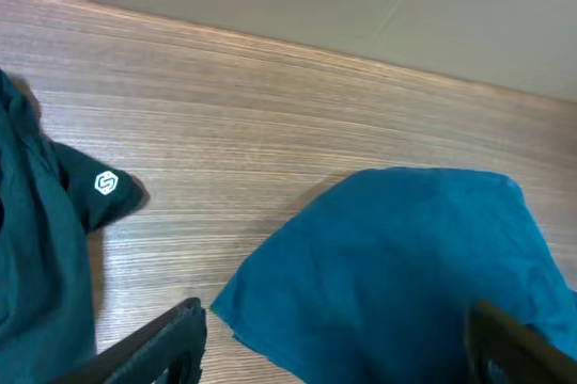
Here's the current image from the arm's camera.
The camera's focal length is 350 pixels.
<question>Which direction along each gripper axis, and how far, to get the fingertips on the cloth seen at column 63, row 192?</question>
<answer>It's 21.8 centimeters left, 4.8 centimeters down and 17.3 centimeters forward in the gripper's frame.</answer>
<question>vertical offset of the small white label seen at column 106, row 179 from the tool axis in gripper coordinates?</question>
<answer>You'd move 4.7 centimeters down.</answer>
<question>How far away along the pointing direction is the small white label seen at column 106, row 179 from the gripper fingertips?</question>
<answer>19.6 centimeters.</answer>
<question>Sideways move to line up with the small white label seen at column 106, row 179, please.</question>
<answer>About 19.7 centimeters left.</answer>
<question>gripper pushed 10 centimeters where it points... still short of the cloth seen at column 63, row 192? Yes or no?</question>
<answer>yes</answer>
